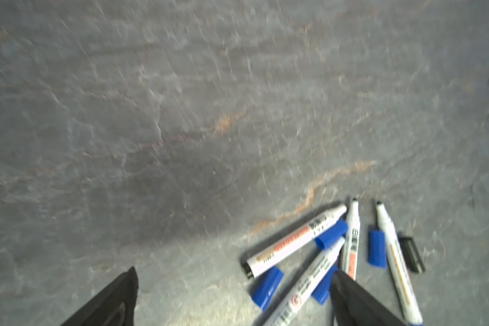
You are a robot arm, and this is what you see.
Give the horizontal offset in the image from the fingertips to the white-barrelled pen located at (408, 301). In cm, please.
19.2 centimeters right
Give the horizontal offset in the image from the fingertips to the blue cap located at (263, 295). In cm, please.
3.1 centimeters right
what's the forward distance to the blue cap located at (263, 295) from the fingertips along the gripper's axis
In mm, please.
47 millimeters
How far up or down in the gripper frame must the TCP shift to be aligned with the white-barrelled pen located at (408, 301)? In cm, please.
12.1 centimeters down
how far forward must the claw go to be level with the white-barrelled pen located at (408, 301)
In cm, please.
6.5 centimeters
